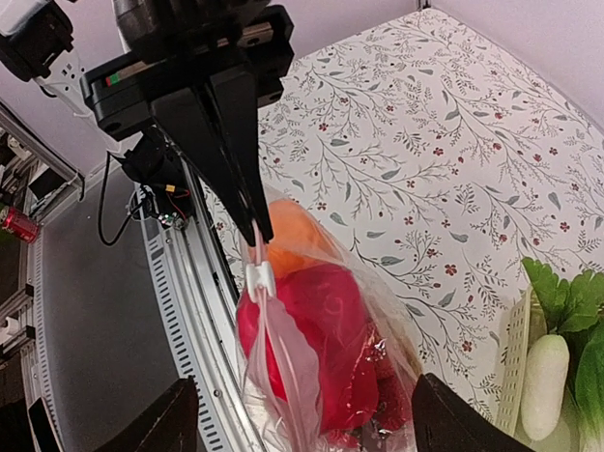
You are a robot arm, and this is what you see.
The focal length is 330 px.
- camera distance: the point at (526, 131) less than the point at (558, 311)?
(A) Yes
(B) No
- B
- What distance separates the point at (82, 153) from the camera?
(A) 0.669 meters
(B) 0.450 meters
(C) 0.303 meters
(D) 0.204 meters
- A
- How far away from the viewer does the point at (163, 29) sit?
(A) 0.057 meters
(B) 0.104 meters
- A
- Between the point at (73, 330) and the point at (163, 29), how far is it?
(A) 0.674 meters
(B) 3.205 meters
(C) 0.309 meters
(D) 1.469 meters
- A
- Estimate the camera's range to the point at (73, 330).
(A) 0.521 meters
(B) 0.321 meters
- A
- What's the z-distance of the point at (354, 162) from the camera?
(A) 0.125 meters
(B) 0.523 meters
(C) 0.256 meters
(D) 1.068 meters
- B
